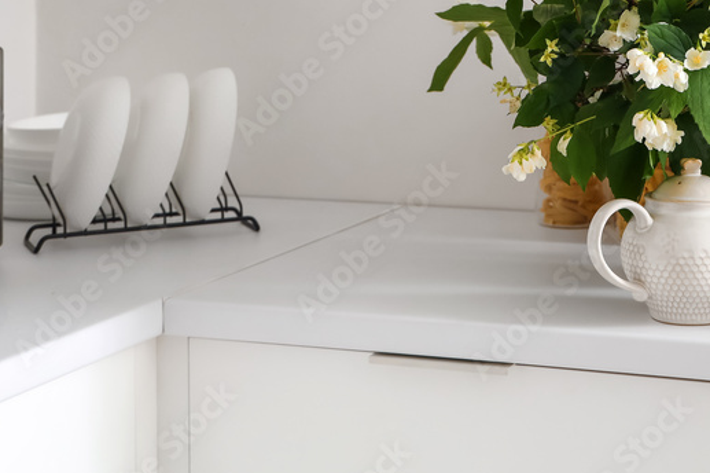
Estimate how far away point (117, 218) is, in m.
1.517
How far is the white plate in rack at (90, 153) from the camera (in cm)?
142.5
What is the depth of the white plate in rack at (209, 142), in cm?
152.1
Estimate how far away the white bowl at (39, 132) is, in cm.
154.6
